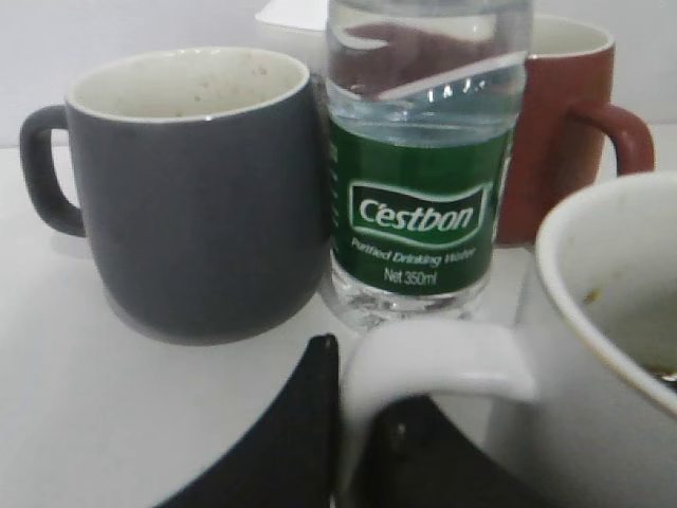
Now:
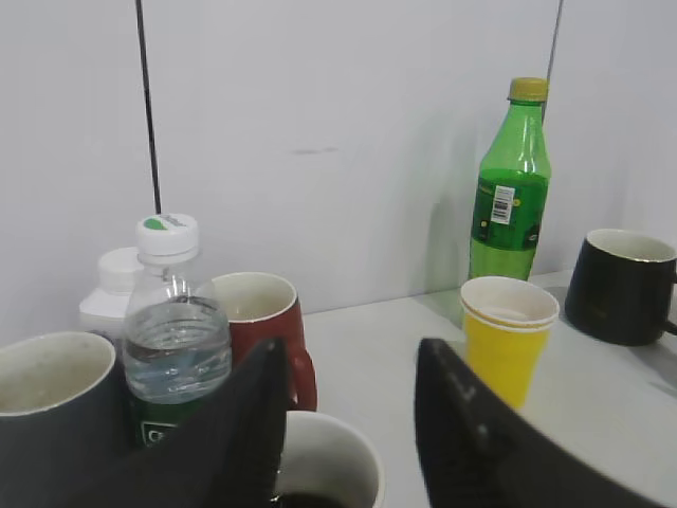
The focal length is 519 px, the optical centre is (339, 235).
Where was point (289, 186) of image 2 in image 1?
out of view
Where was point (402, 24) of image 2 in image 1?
out of view
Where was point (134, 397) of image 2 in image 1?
[338, 132]
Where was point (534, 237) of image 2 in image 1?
out of view
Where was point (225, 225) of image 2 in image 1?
out of view
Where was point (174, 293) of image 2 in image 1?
out of view
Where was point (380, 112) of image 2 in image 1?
out of view
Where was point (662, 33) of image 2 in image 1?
out of view
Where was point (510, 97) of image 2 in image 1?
out of view
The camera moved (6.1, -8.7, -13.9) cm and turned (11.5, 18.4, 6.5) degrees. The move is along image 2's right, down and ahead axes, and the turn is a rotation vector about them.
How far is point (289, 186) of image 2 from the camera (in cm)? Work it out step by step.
Match in image 1: out of view, so can't triangulate
Depth by eye ≈ 47.1 cm
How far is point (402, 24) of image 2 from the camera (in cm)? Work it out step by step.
Match in image 1: out of view, so can't triangulate
Depth by eye ≈ 45.7 cm
